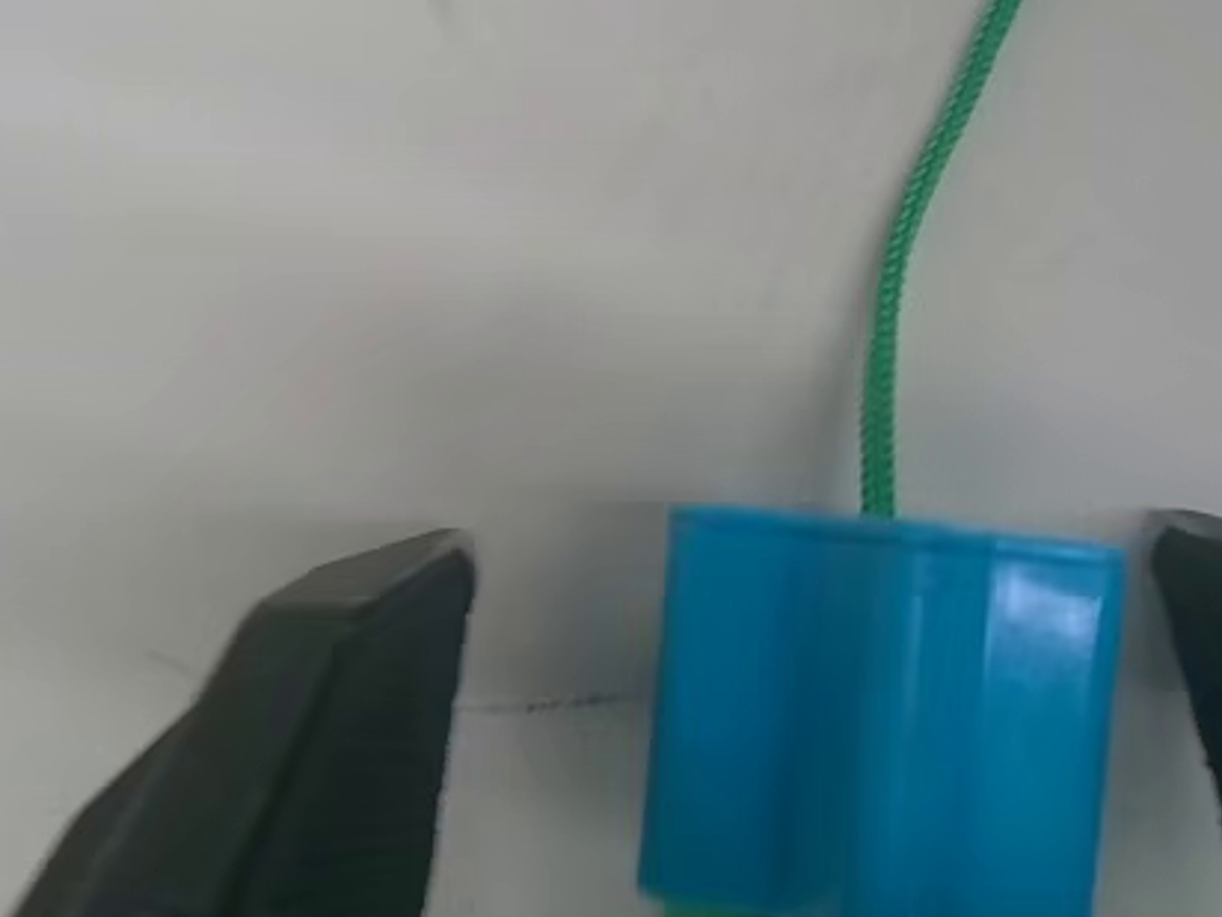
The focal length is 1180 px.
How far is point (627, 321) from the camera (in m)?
0.111
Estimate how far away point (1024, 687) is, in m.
0.078
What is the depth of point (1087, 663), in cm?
7.9
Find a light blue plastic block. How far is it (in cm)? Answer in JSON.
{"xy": [885, 692], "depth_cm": 7.7}
